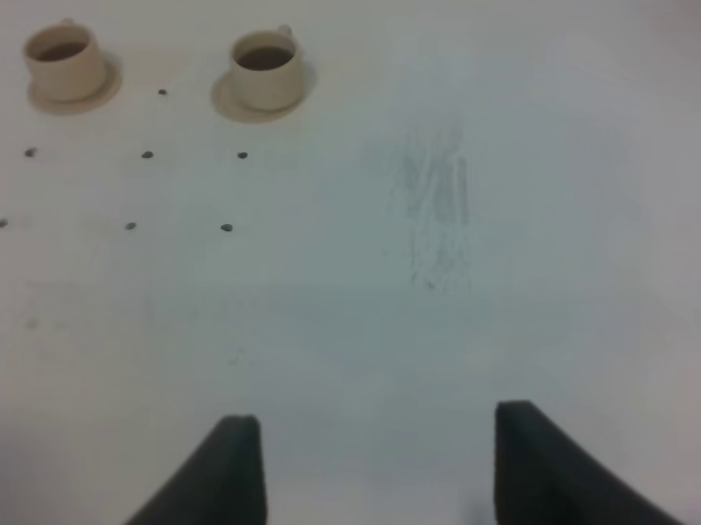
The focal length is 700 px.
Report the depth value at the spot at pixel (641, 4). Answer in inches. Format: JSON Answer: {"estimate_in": 24}
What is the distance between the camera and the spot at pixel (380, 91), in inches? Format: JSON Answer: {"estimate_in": 22}
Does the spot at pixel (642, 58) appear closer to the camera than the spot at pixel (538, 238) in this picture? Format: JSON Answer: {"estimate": false}
